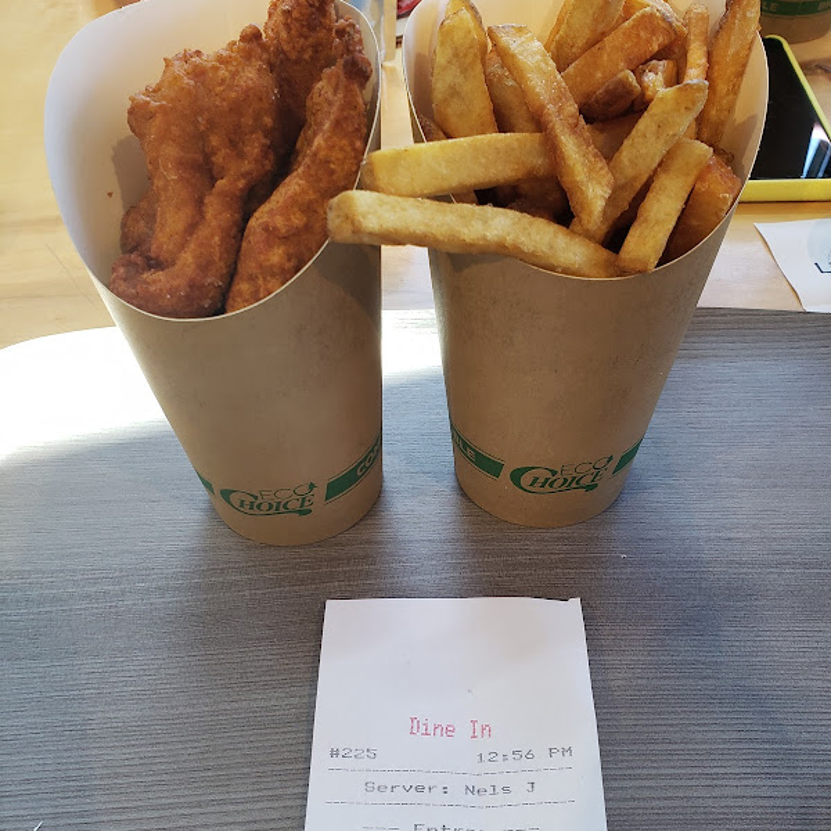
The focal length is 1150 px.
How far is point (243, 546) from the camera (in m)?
0.47
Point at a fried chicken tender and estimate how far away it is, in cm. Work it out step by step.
Pixel: (309, 176)
Edges: (237, 309), (359, 29)
Span in the image = √((359 - 237)² + (309 - 29)²) = 305 px
Physical span ≈ 9.7 cm
Depth = focal length · physical span / span in the image = 1150 · 9.7 / 305 = 36.6 cm
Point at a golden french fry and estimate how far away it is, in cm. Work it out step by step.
Pixel: (464, 231)
Edges: (328, 209), (614, 256)
Span in the image = √((614 - 328)² + (256 - 209)²) = 290 px
Physical span ≈ 8.8 cm
Depth = focal length · physical span / span in the image = 1150 · 8.8 / 290 = 34.9 cm
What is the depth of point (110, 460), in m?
0.50
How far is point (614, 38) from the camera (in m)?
0.38
